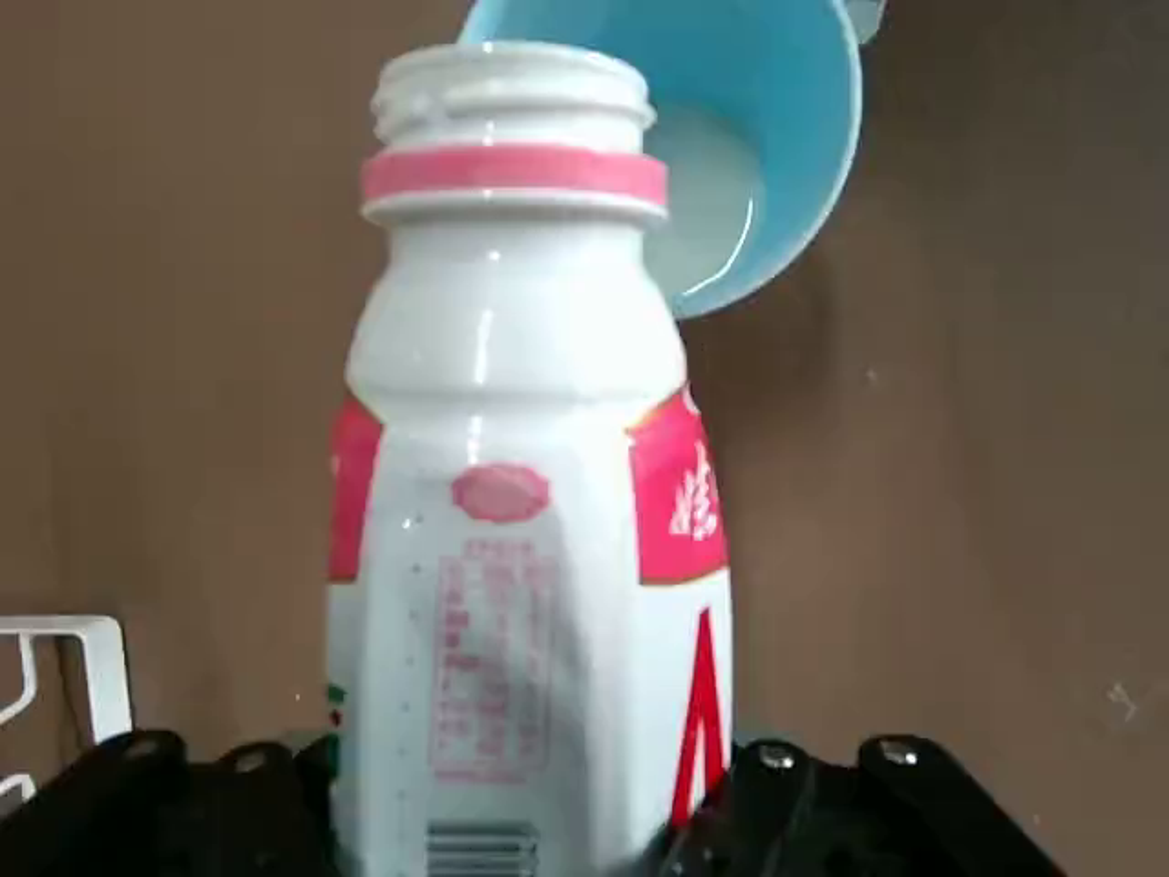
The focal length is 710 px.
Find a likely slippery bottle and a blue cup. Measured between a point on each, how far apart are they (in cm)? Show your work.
Likely slippery bottle: at (530, 602), depth ≈ 8.4 cm
Blue cup: at (769, 68), depth ≈ 15.6 cm
Offset in the image plane ≈ 11.3 cm
Depth offset = 15.6 − 8.4 = 7.2 cm
Total distance = √(offset in the image plane² + depth offset²) = √(11.3² + 7.2²) = 13.4 cm
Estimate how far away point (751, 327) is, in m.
0.211
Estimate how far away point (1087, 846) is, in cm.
21.2
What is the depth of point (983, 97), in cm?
19.6
